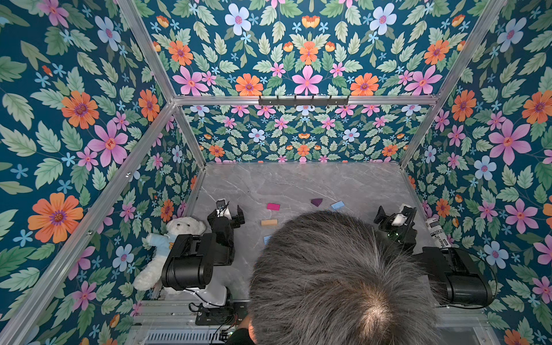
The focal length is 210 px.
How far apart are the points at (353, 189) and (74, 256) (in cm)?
104.2
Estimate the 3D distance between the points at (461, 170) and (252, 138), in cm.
96.1
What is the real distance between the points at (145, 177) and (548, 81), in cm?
130.1
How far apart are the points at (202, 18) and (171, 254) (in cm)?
76.8
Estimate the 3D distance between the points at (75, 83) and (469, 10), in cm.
122.7
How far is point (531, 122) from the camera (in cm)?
60.4
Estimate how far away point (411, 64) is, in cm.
84.5
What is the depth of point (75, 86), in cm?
55.3
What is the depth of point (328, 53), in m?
0.810
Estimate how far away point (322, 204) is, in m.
1.050
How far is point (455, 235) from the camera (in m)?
0.893
